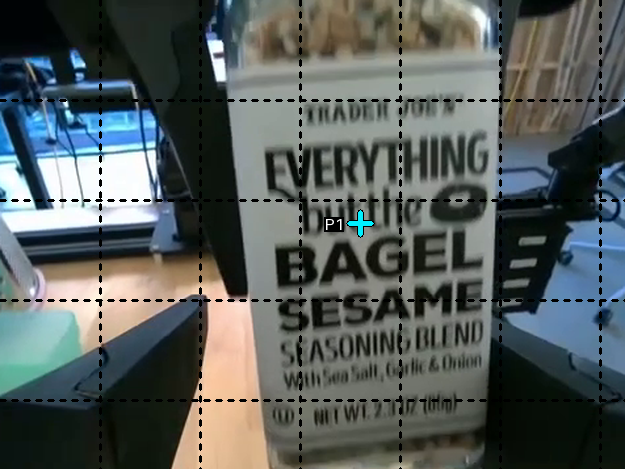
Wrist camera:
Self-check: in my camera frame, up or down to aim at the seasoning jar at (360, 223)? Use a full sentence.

To be aimed dead at the seasoning jar at (360, 223), I should move in my camera view up.

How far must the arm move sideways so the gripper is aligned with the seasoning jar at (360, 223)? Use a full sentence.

The off-center distance of the seasoning jar at (360, 223) from the gripper centerline is 0.1in right.

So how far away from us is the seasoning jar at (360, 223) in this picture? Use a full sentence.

Seen from the camera, the seasoning jar at (360, 223) lies at a depth of 2.6in.

